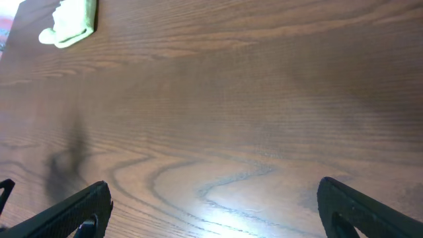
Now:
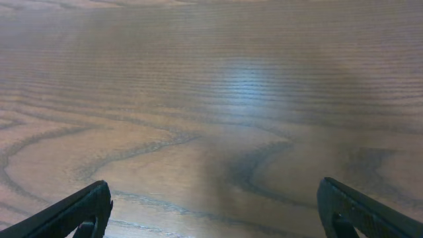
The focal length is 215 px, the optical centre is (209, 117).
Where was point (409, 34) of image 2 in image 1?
out of view
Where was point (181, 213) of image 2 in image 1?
[268, 224]
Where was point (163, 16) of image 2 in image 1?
[232, 60]
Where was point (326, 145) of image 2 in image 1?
[383, 180]
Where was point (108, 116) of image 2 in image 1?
[206, 152]
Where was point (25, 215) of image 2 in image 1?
[173, 217]
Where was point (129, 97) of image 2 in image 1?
[219, 137]
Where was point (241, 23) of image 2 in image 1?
[301, 60]
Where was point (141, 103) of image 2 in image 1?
[228, 142]
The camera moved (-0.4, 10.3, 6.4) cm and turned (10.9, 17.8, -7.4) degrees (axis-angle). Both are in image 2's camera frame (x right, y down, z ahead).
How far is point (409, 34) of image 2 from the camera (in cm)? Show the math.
Same point in image 1: out of view, so can't triangulate
Depth by eye ≈ 21.4 cm
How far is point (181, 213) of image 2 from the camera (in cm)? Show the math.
Same point in image 1: (268, 224)
Lens distortion: small
With the camera's turn undone = (268, 224) rotated by (-10.9, -17.8, 7.4) degrees = (184, 280)
Disparity in y = 280 − 213 = 67 px
Pixels from centre = 280 − 117 = 163 px
Depth = (focal length × move down − pixels from centre × move ahead) ÷ disparity = (215 × 10.3 − 163 × 6.4) ÷ 67 = (2214.5 − 1043.2) ÷ 67 = 1171.3 ÷ 67 = 17.5 cm
